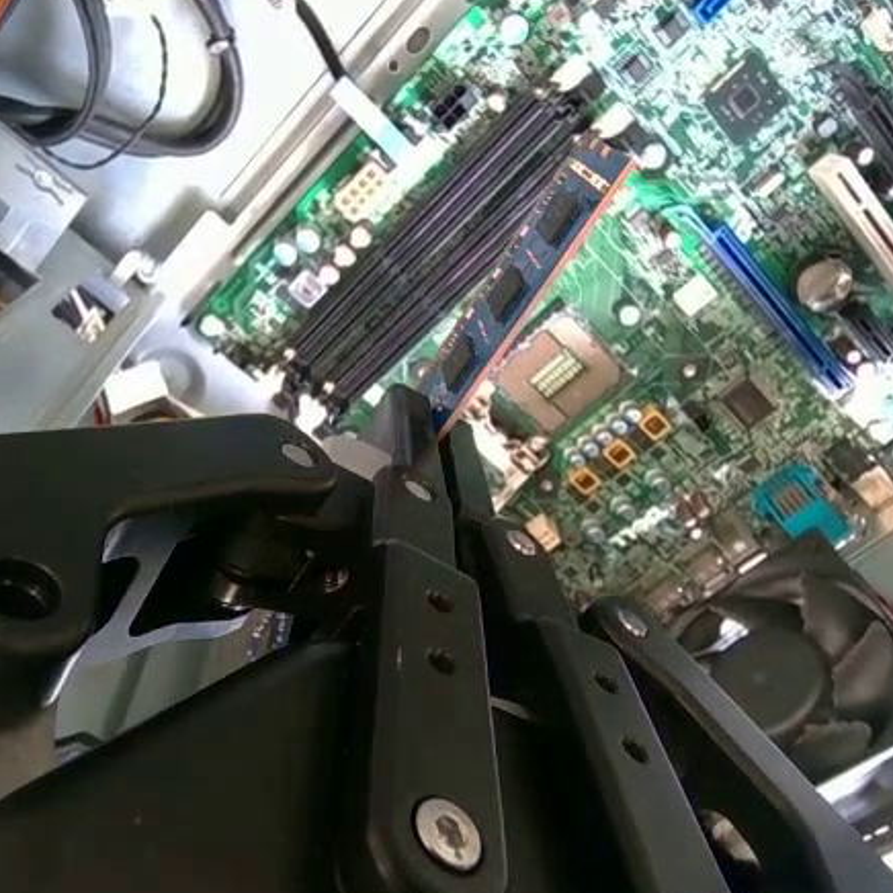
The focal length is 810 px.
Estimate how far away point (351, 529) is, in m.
0.113
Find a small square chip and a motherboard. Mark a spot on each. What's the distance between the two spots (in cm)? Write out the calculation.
Small square chip: at (746, 101), depth ~ 27.4 cm
Motherboard: at (814, 259), depth ~ 29.9 cm
Difference across the image ~ 6.0 cm
Depth difference = 29.9 - 27.4 = 2.5 cm
Distance = sqrt(difference across the image**2 + depth difference**2) = sqrt(6.0**2 + 2.5**2) = 6.5 cm
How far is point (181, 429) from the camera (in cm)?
10.3
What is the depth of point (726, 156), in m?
0.283
